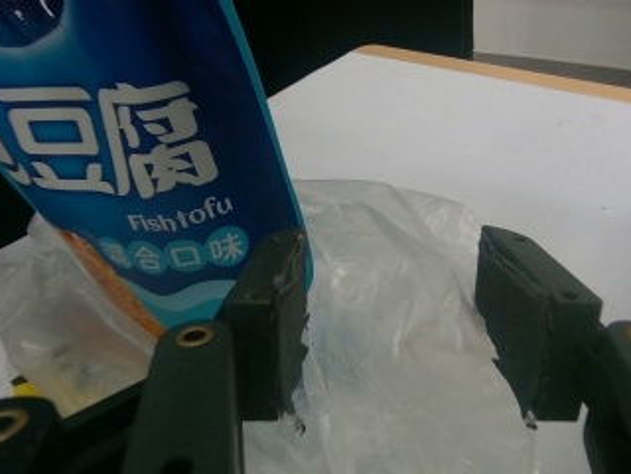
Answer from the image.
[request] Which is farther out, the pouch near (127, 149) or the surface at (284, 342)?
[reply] I think the pouch near (127, 149).
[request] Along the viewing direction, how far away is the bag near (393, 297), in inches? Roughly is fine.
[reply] Maybe 9in.
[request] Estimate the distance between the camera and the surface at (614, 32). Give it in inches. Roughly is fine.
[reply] About 53in from the camera.
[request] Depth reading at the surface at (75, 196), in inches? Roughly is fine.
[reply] 6in or so.
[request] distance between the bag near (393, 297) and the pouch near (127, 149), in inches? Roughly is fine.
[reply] About 6in apart.
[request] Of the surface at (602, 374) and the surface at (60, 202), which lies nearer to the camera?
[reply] It looks like the surface at (602, 374) is nearer.
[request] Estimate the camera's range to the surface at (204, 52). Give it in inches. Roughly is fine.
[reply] Roughly 5in.
